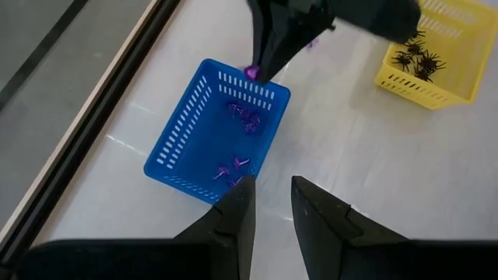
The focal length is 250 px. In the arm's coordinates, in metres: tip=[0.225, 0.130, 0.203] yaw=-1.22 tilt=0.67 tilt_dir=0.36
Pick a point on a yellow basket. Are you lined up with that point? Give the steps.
Yellow basket: at (459, 22)
Where the gripper would land if it went straight down: (263, 213)
Gap right in the image ~ 0.283 m
Gap up in the image ~ 0.256 m
Image right, in the arm's axes = (cos(yaw), sin(yaw)) = (cos(-1.22), sin(-1.22)) = (0.344, -0.939)
Image up, in the arm's axes = (-sin(yaw), cos(yaw)) = (0.939, 0.344)
Move = gap right * image right + gap up * image up = 0.283 * (0.344, -0.939) + 0.256 * (0.939, 0.344) = (0.338, -0.178) m
New position = tip + move = (0.225, 0.130) + (0.338, -0.178) = (0.563, -0.048) m
Distance to move = sqrt(0.338**2 + (-0.178)**2) = 0.382 m
Lined up (within 0.02 m)? 0.382 >= 0.02, so no
